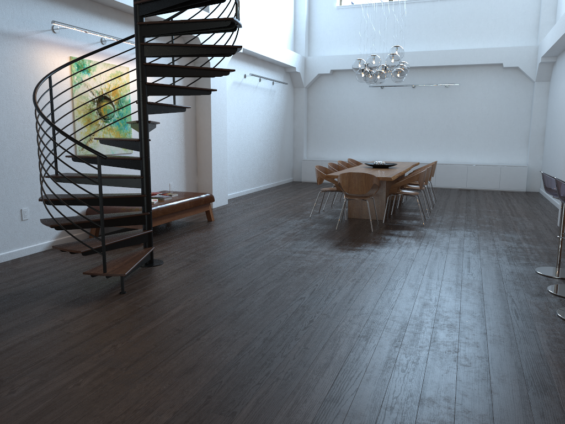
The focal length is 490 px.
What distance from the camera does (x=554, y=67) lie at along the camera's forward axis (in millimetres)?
10725

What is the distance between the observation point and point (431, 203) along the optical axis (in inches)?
380

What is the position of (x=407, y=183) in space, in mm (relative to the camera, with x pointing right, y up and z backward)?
(1868, 433, -7315)

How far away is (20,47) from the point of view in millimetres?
5239

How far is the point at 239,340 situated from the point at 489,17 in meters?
11.3

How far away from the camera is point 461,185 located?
12046 millimetres

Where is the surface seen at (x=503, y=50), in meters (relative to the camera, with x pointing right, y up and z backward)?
(5.16, 3.77, -11.42)

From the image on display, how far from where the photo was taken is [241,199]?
10017mm

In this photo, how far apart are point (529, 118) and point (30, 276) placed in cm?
1126

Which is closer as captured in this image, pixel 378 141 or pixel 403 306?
pixel 403 306

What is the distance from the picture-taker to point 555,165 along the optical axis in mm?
9772

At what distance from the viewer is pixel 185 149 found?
27.6 ft

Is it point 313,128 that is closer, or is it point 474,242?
point 474,242

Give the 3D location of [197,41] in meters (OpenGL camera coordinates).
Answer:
(-1.41, 2.82, -8.11)

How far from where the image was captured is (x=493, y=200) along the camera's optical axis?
33.1 ft

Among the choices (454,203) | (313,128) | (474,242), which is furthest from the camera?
(313,128)

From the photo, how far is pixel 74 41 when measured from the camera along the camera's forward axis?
19.5 ft

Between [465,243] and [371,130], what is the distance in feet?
24.1

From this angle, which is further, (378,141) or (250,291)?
(378,141)

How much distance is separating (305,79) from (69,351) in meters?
11.2

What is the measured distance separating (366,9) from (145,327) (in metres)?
11.4

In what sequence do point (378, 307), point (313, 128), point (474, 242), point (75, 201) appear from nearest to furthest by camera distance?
point (378, 307), point (75, 201), point (474, 242), point (313, 128)

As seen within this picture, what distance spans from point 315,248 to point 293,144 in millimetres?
8049
